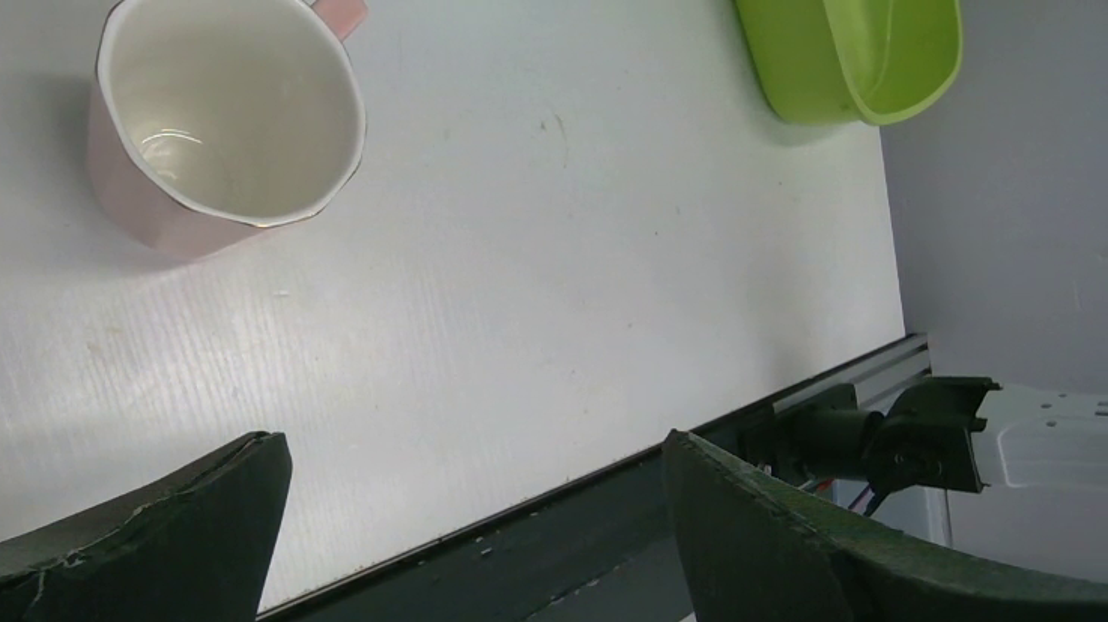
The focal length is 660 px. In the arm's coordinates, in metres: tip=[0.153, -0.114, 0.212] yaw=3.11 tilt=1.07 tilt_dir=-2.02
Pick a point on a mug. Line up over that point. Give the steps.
Mug: pixel (224, 149)
Going straight down, the gripper lands at: (229, 423)
Gap right in the image: about -0.008 m
Gap up in the image: about 0.128 m
Image right, in the arm's axes = (cos(yaw), sin(yaw)) = (cos(3.11), sin(3.11)) = (-1.000, 0.032)
Image up, in the arm's axes = (-sin(yaw), cos(yaw)) = (-0.032, -1.000)
Move = gap right * image right + gap up * image up = -0.008 * (-1.000, 0.032) + 0.128 * (-0.032, -1.000) = (0.004, -0.128) m
New position = tip + move = (0.153, -0.114) + (0.004, -0.128) = (0.157, -0.242) m
Distance to move = sqrt(0.004^2 + (-0.128)^2) = 0.128 m
Lined up before moving (within 0.02 m)? 0.128 >= 0.02, so no
